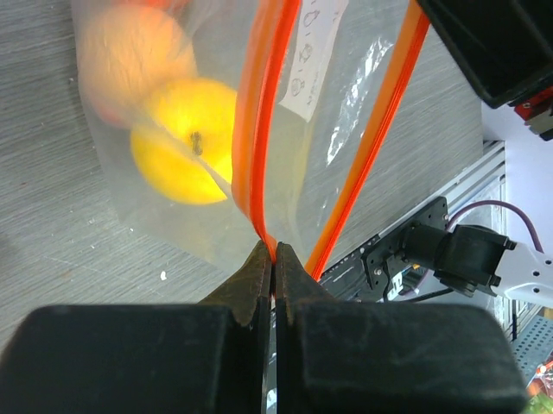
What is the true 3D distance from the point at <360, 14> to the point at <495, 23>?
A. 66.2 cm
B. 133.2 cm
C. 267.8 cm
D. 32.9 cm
D

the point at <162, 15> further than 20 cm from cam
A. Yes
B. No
A

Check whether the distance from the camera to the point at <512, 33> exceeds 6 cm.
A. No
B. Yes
B

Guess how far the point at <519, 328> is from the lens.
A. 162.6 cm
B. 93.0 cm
B

